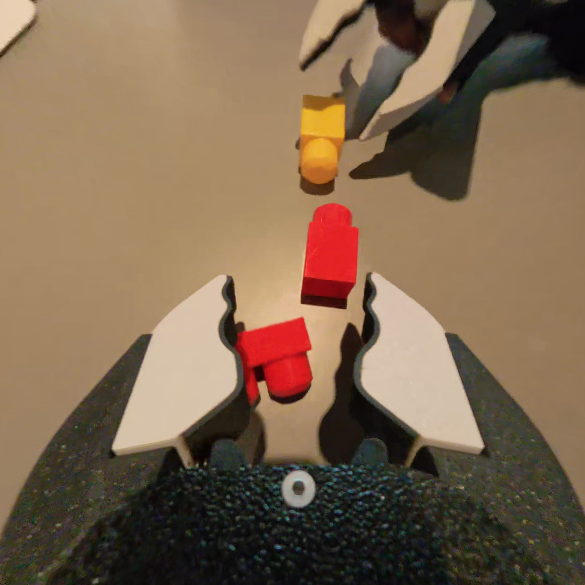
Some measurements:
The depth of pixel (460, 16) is 16.1 cm.
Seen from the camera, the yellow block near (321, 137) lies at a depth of 19.9 cm.
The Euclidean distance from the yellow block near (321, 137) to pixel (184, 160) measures 11.0 cm.
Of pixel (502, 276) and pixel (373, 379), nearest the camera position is pixel (373, 379).
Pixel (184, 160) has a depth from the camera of 22.8 cm.
